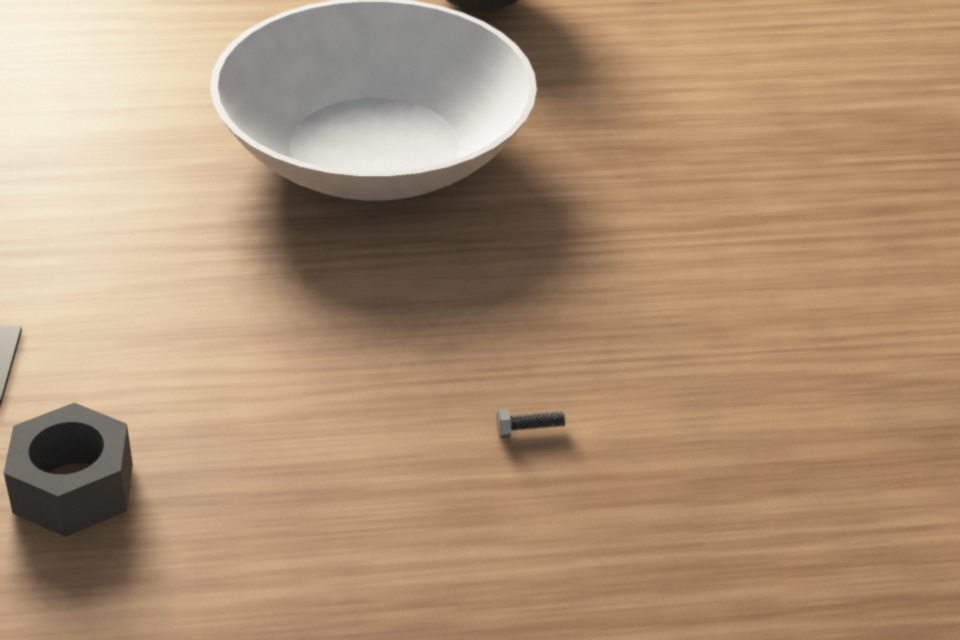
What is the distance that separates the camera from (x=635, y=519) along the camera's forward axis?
570 millimetres

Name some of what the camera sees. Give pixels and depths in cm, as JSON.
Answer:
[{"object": "bowl", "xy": [373, 96], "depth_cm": 75.4}]

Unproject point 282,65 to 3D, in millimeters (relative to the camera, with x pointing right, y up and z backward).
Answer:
(-89, 115, -741)

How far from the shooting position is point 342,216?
693mm

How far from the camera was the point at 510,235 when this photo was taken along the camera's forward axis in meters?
0.687

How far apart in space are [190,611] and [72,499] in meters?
0.056

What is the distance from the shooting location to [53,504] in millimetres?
545

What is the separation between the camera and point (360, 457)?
1.926ft

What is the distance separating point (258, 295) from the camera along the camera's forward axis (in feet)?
2.140

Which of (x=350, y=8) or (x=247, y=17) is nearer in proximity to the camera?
(x=350, y=8)

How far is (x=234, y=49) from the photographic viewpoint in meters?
0.720

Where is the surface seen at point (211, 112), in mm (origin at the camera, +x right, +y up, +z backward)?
(-122, 94, -748)

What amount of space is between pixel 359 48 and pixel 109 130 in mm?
119

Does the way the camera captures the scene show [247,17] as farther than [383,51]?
Yes

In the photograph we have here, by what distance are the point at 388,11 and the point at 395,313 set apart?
0.176 meters

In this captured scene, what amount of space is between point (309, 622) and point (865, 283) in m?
0.279

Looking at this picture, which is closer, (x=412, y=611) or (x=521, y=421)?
(x=412, y=611)

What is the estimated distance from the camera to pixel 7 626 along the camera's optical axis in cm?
52.5
